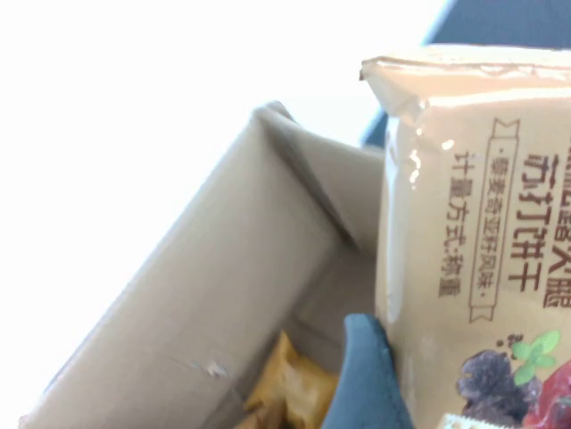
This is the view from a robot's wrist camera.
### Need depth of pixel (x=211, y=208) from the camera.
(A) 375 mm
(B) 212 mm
(A) 375 mm

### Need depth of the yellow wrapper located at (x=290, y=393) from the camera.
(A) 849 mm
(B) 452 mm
(B) 452 mm

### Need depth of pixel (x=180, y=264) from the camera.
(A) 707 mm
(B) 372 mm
(B) 372 mm

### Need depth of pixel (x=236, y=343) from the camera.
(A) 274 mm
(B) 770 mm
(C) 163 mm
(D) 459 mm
(D) 459 mm

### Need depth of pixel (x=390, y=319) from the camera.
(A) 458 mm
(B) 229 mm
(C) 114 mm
(C) 114 mm

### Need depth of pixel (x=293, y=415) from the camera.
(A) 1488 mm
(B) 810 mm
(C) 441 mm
(C) 441 mm

